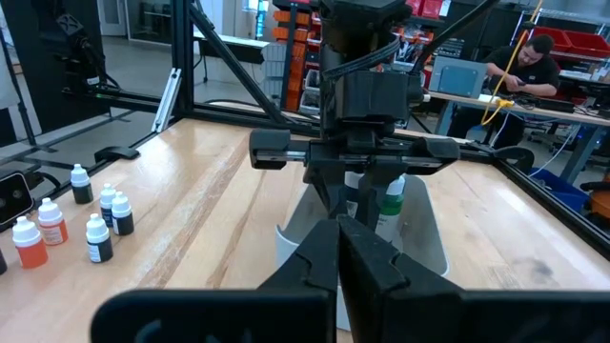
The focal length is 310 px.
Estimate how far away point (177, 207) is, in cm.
39.2
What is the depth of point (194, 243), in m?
0.337
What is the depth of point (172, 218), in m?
0.371
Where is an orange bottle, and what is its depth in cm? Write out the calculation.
Position in the image: (26, 233)
Opposite edges: (20, 216), (37, 266)
Apparent size = √((37 - 20)² + (266 - 216)²) = 53 px
Actual size ≈ 4.9 cm
Depth = focal length · actual size / apparent size = 310 · 4.9 / 53 = 28.7 cm
